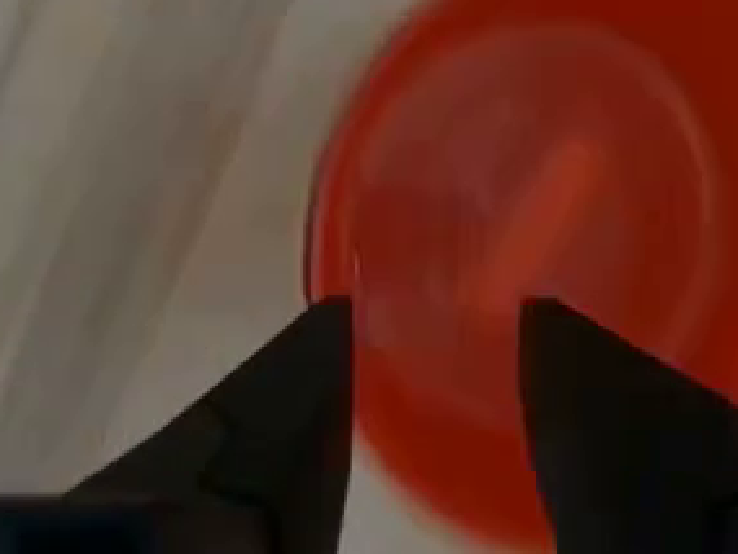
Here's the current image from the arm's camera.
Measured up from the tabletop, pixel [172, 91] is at 0.0 cm.
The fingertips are 8.9 cm off the tabletop.
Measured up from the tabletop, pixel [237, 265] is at 0.0 cm.
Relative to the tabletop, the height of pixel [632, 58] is 2.3 cm.
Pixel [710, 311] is 3.0 cm above the tabletop.
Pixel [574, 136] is 1.7 cm above the tabletop.
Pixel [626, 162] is 1.9 cm above the tabletop.
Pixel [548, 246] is 1.8 cm above the tabletop.
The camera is 19.1 cm above the tabletop.
